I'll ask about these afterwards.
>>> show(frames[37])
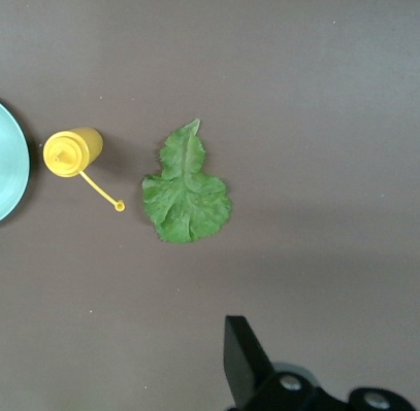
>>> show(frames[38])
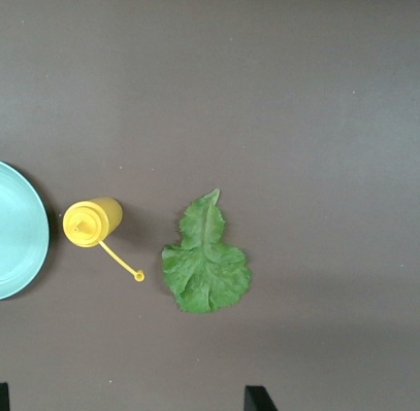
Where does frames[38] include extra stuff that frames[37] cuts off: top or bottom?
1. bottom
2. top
2
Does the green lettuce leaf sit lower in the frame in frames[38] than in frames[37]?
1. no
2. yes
2
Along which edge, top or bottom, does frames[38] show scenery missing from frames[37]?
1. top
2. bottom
1
